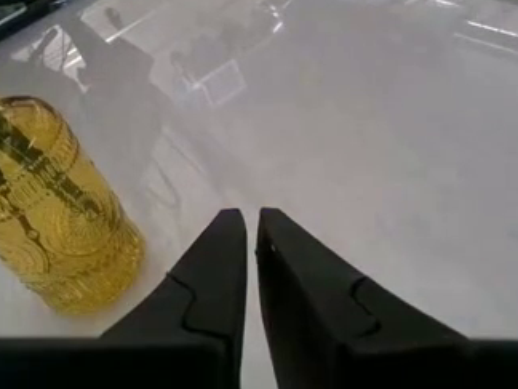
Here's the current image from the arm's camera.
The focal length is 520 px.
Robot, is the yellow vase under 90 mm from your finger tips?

no

